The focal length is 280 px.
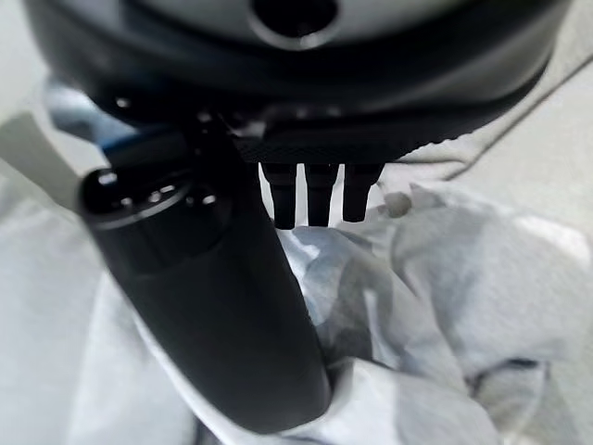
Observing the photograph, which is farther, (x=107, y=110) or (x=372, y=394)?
(x=372, y=394)

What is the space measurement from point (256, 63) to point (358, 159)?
0.037m

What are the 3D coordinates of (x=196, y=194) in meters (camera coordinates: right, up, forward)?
(-0.018, 0.007, 0.051)

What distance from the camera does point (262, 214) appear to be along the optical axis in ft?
0.200

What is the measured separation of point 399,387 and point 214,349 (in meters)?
0.059

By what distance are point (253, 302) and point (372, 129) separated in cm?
5.0

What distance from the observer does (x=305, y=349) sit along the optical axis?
7.8cm

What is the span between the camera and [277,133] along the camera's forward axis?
0.211 ft

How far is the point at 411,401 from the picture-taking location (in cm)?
8.6

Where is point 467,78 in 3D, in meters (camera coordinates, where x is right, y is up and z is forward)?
(0.039, 0.035, 0.063)

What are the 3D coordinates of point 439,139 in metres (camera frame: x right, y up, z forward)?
(0.039, 0.025, 0.077)

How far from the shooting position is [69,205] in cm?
26.8

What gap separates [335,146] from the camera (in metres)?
0.071

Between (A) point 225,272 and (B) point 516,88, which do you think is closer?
(A) point 225,272

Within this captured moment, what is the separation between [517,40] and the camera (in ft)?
0.227

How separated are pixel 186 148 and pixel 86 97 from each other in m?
0.022

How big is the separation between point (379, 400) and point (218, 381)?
49 millimetres

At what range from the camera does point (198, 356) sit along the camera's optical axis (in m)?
0.069

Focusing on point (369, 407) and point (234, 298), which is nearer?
point (234, 298)

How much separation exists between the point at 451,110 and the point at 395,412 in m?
0.086

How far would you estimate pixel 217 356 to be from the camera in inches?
2.73
